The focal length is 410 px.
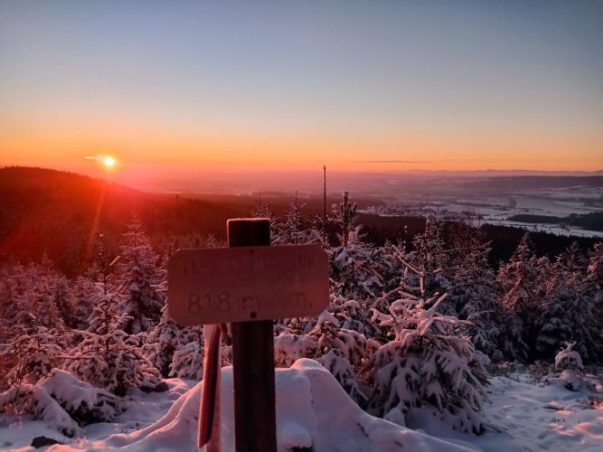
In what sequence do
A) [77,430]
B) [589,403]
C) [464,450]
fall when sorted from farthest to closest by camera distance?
[589,403], [77,430], [464,450]

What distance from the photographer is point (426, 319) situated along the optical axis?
6.36 m

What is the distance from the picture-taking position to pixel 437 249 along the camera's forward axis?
2563cm

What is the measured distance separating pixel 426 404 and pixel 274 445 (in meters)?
4.92

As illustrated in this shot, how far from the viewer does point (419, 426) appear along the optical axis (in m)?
6.18

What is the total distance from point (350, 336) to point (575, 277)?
963 inches

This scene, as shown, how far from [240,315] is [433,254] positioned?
25.6 metres

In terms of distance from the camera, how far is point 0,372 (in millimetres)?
9982

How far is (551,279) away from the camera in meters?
28.2

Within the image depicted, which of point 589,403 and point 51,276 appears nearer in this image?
point 589,403

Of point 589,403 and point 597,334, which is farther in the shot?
point 597,334

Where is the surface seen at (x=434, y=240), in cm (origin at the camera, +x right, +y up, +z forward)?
(849, -91, 2588)

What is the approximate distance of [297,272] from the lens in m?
2.15

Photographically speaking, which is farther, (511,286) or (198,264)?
(511,286)

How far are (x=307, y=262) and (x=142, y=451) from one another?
327cm

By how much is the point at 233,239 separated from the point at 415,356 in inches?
210

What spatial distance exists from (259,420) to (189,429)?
99.7 inches

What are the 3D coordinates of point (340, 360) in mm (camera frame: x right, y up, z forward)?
(652, -2260, 6807)

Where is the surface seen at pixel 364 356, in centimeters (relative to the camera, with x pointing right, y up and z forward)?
(121, -251, 777)

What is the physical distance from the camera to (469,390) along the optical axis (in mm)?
6266

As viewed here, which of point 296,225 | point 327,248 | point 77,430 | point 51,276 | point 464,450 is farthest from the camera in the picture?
point 51,276

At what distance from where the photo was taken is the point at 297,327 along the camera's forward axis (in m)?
9.20

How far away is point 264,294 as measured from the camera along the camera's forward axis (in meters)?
2.11
